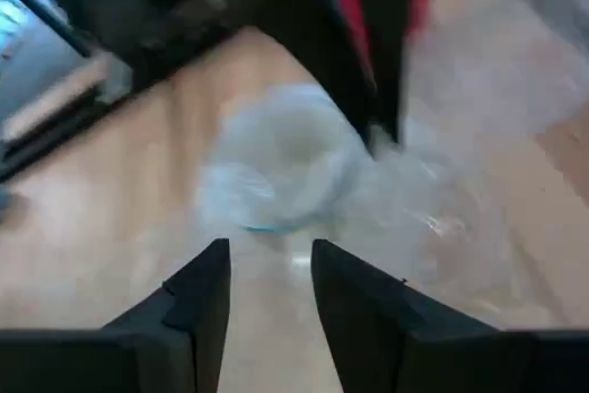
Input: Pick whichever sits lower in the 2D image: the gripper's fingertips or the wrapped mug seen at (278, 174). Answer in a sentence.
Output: In the 2D image, the gripper's fingertips appear lower than the wrapped mug seen at (278, 174).
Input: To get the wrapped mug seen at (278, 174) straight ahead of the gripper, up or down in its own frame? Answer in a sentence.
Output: For pointing at the wrapped mug seen at (278, 174), the required vertical shift in the end effector's frame is down.
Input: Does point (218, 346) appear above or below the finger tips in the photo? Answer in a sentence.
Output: Point (218, 346) appears below the finger tips in the photo.
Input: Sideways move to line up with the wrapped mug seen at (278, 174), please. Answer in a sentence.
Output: The left/right displacement of the wrapped mug seen at (278, 174) relative to the tool tip is 23 mm right.
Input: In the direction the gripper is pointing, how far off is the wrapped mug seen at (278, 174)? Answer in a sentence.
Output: For the fingertips to be even with the wrapped mug seen at (278, 174), the arm must advance 224 mm.
